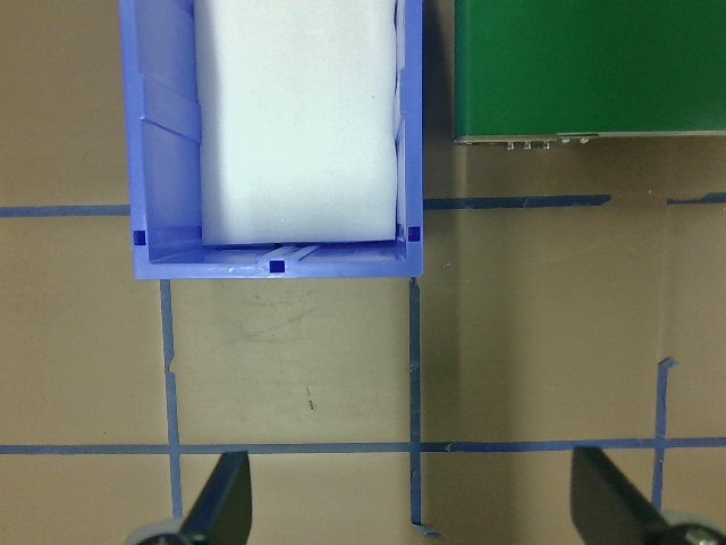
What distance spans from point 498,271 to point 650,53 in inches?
8.34

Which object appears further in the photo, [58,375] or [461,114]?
[58,375]

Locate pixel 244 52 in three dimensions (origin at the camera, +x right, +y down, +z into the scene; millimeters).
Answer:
(-104, -186, 442)

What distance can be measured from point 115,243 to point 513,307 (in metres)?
0.384

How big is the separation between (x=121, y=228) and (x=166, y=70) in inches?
6.94

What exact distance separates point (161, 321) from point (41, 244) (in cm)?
13.6

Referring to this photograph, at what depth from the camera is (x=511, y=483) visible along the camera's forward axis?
1.702ft

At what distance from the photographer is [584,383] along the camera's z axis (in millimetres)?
504

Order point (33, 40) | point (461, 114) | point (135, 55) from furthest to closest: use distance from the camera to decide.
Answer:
point (33, 40) → point (461, 114) → point (135, 55)

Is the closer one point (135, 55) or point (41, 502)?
point (135, 55)

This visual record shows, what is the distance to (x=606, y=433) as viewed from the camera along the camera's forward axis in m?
0.509

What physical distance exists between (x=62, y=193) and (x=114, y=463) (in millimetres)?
273

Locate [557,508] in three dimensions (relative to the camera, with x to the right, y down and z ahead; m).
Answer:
(0.188, 0.233, 0.520)

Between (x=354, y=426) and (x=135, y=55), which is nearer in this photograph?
(x=135, y=55)

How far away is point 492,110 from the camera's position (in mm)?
402

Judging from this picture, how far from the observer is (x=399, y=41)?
0.397 m

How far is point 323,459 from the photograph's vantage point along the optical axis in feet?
1.714

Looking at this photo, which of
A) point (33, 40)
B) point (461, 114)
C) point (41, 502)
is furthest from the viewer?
point (41, 502)

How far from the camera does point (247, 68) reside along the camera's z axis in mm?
444

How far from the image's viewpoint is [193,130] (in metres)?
0.434

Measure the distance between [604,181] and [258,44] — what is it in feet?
1.079

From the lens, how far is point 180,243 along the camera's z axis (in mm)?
414

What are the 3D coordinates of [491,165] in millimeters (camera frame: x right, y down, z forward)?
(114, -99, 481)
